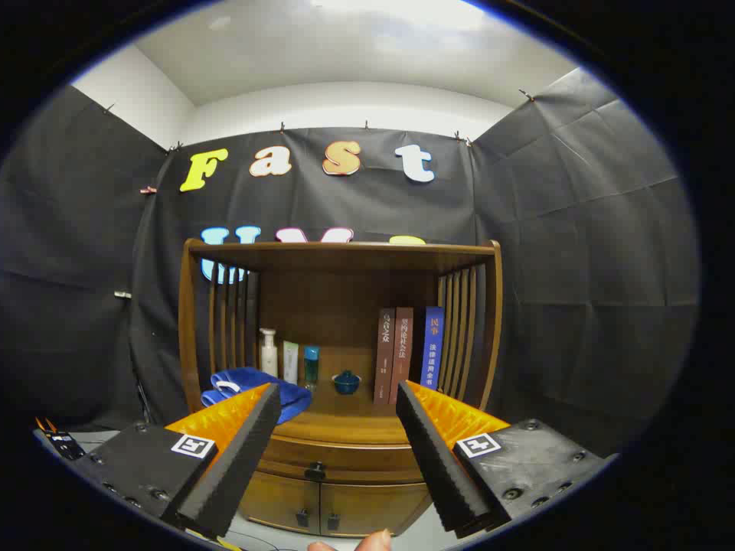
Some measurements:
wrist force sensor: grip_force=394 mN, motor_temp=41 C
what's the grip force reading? 394 mN
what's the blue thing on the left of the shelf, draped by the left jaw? a blue towel or cloth
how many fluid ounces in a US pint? 16 fluid ounces
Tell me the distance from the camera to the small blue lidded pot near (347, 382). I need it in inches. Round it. 22
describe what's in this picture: A fisheye view past two gripper jaws shows a wooden shelf holding books, bottles, a small blue pot and a blue cloth, with black sheeting and colourful letters on the walls behind.
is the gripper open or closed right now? open
